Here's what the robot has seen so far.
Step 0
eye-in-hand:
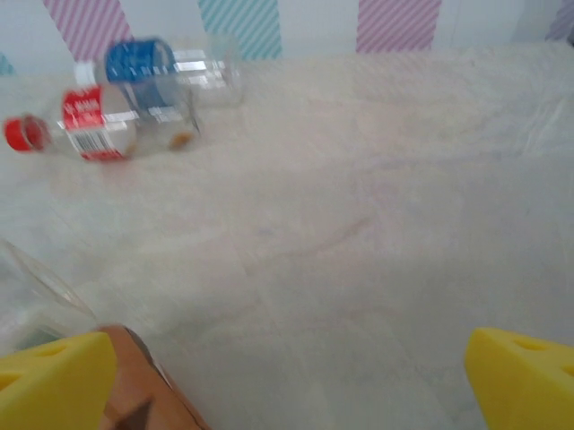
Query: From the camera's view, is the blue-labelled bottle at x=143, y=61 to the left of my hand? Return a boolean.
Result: true
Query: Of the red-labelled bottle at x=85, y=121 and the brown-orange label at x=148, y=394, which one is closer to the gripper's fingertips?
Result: the brown-orange label
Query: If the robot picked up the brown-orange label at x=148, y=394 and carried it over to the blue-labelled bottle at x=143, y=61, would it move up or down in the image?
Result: up
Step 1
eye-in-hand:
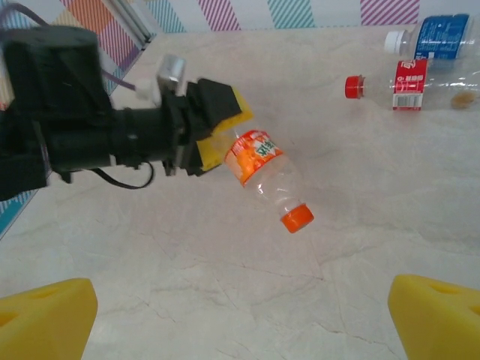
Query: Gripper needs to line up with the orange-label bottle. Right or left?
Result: right
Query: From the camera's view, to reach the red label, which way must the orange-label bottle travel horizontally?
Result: right
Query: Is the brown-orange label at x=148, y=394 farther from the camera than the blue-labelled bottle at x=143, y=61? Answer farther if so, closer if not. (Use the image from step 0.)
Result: closer
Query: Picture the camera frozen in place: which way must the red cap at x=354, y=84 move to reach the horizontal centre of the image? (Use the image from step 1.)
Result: left
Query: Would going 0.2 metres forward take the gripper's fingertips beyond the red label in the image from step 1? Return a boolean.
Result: false
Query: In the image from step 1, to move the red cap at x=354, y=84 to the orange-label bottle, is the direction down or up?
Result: down
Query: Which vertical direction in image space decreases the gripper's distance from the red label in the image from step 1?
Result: up
